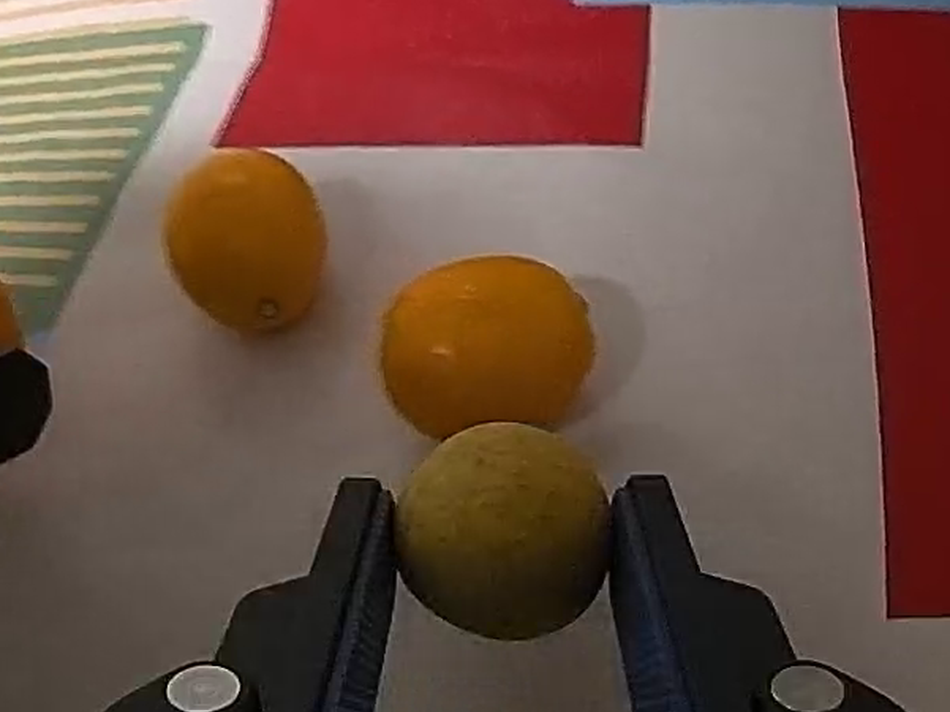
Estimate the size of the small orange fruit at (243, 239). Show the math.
True span ≈ 3.6 cm
Edge pixels: (243, 149), (243, 333)
Span in the image = 333 - 149 = 184 px
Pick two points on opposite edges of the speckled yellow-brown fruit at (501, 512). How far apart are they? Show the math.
True span ≈ 2.6 cm
Edge pixels: (501, 423), (501, 638)
Span in the image = 638 - 423 = 215 px
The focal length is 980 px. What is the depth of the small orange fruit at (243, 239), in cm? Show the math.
Depth = focal length * true span / span in the image = 980 * 3.6 / 184 = 19.2 cm
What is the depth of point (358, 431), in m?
0.173
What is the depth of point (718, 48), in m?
0.228
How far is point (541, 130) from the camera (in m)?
0.221
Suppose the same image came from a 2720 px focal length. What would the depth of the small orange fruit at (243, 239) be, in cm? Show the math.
Depth = focal length * true span / span in the image = 2720 * 3.6 / 184 = 53.2 cm
